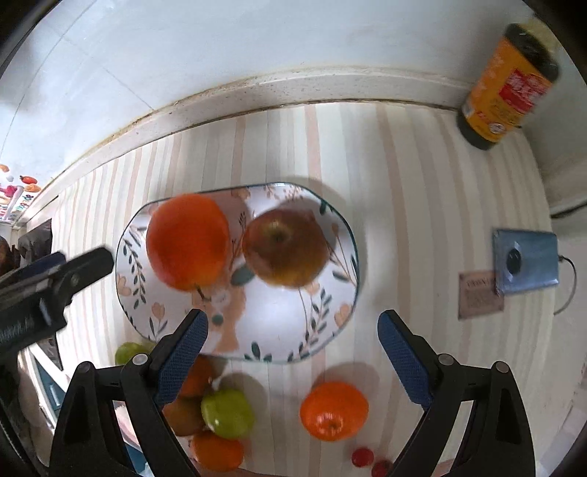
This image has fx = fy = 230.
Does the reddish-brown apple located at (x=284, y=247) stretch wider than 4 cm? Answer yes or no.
Yes.

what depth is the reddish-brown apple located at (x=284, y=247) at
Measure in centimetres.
15.0

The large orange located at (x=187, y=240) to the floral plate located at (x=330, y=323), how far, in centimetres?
13.0

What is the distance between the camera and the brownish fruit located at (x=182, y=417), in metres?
0.166

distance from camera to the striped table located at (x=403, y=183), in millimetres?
200

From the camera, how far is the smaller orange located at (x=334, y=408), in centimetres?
15.1

